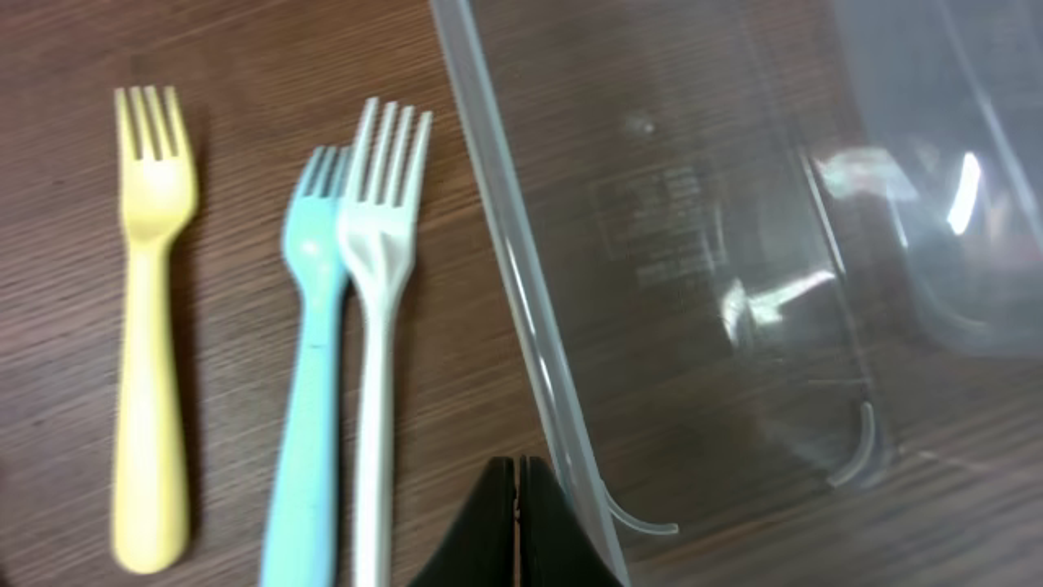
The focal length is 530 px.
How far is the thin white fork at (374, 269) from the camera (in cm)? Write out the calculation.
Actual span: about 13.4 cm
Endpoints: (353, 505), (390, 103)
Apparent span = sqrt((390 - 353)^2 + (505 - 103)^2) = 404 px
Depth = focal length * actual span / apparent span = 530 * 13.4 / 404 = 17.6 cm
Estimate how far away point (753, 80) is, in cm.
20.4
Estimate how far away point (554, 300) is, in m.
0.187
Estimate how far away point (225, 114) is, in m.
0.196
